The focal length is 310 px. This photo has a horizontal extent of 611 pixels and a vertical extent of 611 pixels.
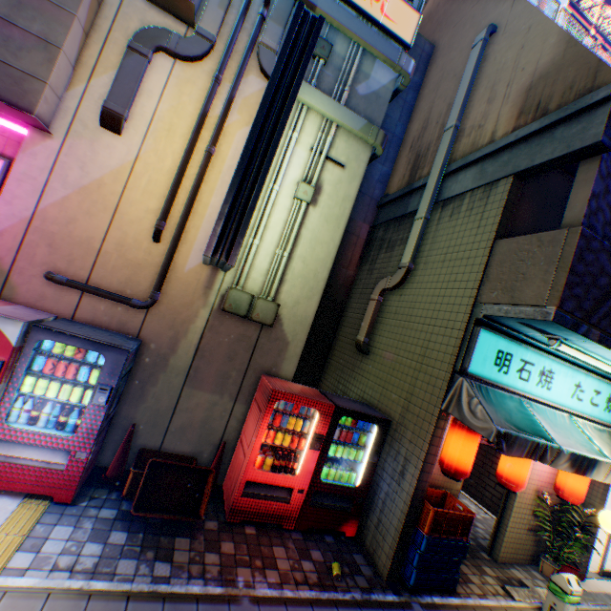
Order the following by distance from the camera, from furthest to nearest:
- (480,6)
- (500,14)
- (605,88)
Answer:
(480,6)
(500,14)
(605,88)

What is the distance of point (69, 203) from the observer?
4520 mm

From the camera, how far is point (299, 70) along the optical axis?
3.85 meters

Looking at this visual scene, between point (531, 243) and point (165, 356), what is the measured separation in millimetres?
5759

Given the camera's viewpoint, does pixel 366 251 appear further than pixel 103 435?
Yes

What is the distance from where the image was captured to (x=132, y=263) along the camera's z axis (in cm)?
482

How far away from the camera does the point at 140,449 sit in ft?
16.1

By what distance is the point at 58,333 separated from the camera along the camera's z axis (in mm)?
3773

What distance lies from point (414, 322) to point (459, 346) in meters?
1.20

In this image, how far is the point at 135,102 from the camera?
4719 mm

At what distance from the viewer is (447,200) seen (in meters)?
6.20

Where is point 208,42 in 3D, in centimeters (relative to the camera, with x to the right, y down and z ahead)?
(-155, -419, 487)

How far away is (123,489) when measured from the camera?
4.50 meters

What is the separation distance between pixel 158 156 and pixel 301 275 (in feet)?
9.88

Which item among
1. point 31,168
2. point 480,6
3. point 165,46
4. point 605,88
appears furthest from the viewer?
point 480,6

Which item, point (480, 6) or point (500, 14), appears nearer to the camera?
point (500, 14)

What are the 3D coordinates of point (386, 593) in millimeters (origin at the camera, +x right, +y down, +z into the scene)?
(1135, 4048, 4297)

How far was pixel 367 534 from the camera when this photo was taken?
5.12m

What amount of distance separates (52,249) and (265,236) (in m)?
3.18

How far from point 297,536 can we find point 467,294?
15.4ft

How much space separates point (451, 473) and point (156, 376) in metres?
4.96

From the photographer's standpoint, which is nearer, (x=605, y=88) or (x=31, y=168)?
(x=605, y=88)

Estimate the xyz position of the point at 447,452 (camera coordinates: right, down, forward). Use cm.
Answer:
(227, 235, 489)
